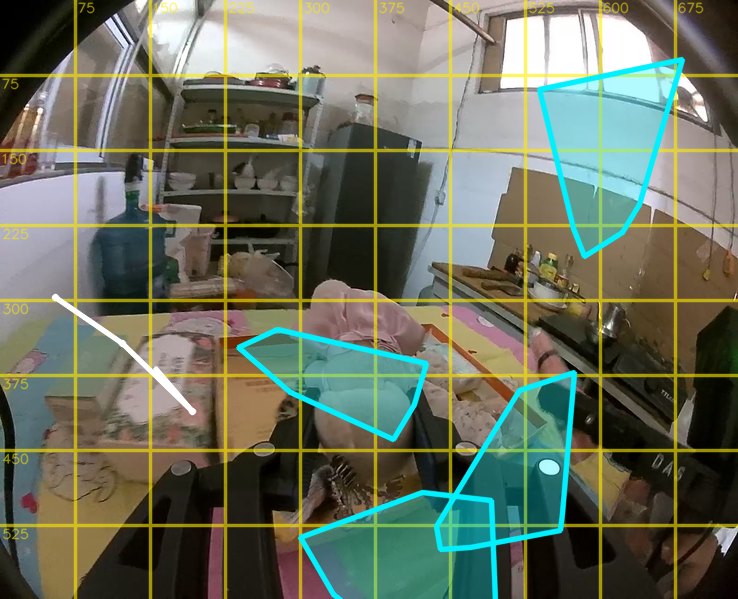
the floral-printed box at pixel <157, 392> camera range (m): 0.160
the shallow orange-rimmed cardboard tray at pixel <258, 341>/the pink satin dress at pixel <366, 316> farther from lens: shallow orange-rimmed cardboard tray
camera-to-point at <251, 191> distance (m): 1.596
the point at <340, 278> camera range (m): 2.011
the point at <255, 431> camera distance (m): 0.220
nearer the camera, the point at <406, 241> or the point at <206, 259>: point at <206, 259>
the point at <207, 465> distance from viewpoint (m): 0.148
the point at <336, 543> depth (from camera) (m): 0.147
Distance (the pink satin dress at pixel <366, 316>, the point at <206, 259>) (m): 1.409
